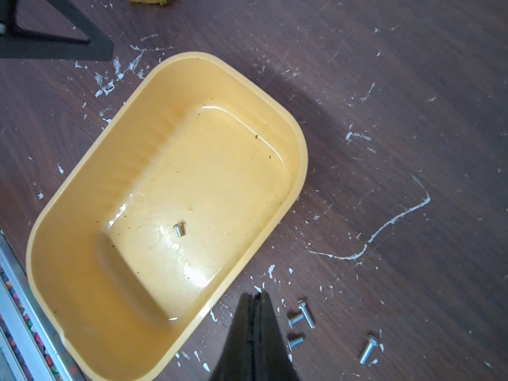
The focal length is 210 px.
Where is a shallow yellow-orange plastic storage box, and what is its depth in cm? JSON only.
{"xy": [197, 156], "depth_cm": 24.1}
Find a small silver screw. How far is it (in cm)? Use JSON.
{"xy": [371, 344], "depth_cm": 19.0}
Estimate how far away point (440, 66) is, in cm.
21.2
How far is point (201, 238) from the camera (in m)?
0.228
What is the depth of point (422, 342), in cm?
18.7
